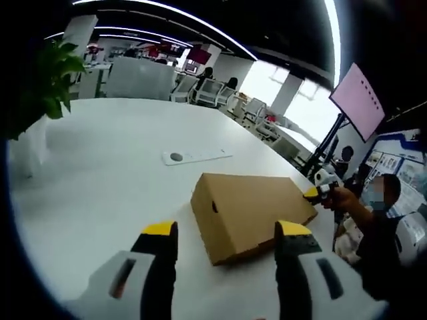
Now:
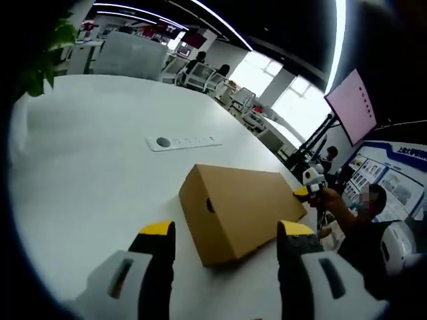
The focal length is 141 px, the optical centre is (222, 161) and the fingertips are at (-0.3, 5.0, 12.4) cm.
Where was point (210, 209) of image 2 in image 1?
[216, 213]
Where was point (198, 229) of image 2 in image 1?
[207, 232]
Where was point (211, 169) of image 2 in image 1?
[218, 176]
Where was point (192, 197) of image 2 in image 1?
[200, 203]
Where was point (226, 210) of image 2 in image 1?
[230, 213]
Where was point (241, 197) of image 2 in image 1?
[246, 200]
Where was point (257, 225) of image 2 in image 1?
[261, 226]
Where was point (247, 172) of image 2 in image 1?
[254, 178]
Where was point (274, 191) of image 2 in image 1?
[283, 194]
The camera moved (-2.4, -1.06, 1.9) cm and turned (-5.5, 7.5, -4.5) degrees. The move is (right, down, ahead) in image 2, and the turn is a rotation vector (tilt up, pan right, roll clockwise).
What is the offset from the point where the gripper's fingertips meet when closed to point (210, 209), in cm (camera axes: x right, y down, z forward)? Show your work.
In image 1: (216, 213)
Lens distortion: small
Corrected for the turn = (216, 213) rotated by (5.5, -7.5, 4.5) degrees = (194, 197)
Disparity in x = 194 - 210 = -16 px
Pixels from centre = 194 - 222 = -28 px
Depth = (focal length * move right - pixels from centre * move ahead) / disparity = (141 * (-2.4) - (-28) * 1.9) / (-16) = (-338.4 - (-53.2)) / (-16) = -285.2 / (-16) = 17.8 cm
Right of the camera: about -1.6 cm
Down from the camera: about 6.3 cm
Offset = (right, down, depth) - fingertips = (-1.6, 6.3, 17.8) - (-0.3, 5.0, 12.4) = (-1.3, 1.3, 5.4) cm
Between the fingers? no
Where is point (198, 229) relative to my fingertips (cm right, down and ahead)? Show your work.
In image 1: (207, 232)
Lens distortion: small
Corrected for the turn = (207, 232) rotated by (5.5, -7.5, 4.5) degrees = (184, 215)
Disparity in x = 184 - 198 = -14 px
Pixels from centre = 184 - 222 = -38 px
Depth = (focal length * move right - pixels from centre * move ahead) / disparity = (141 * (-2.4) - (-38) * 1.9) / (-14) = (-338.4 - (-72.2)) / (-14) = -266.2 / (-14) = 19.0 cm
Right of the camera: about -3.6 cm
Down from the camera: about 10.1 cm
Offset = (right, down, depth) - fingertips = (-3.6, 10.1, 19.0) - (-0.3, 5.0, 12.4) = (-3.3, 5.1, 6.6) cm
Between the fingers? no
